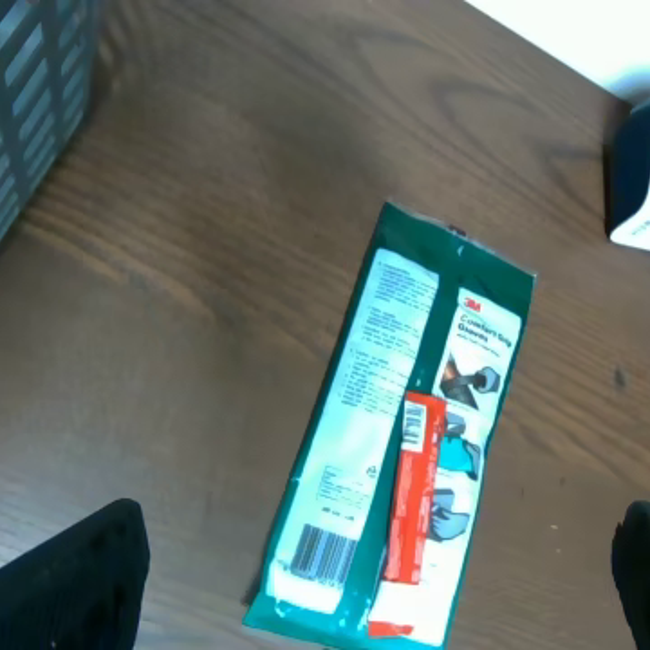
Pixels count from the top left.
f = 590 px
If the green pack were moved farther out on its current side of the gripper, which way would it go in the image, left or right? right
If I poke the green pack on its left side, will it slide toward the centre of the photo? no
